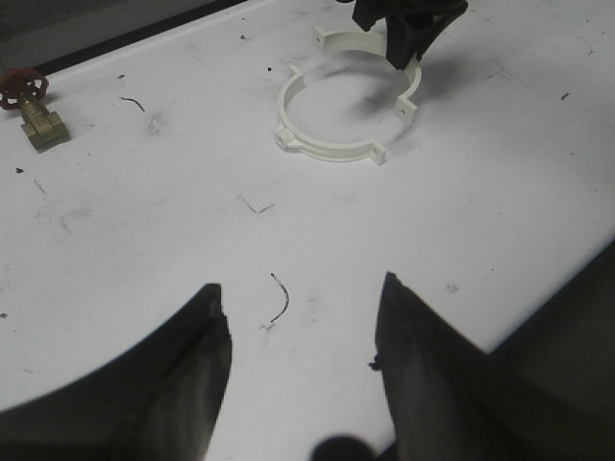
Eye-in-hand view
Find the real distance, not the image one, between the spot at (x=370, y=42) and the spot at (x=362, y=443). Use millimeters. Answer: 373 millimeters.
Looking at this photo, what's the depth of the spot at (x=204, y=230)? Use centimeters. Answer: 41.0 centimeters.
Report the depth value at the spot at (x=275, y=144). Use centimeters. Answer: 47.1 centimeters.
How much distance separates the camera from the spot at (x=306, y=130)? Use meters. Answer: 0.484 meters.
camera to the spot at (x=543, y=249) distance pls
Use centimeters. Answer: 41.6 centimeters.
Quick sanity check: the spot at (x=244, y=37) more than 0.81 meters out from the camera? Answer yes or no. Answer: No.
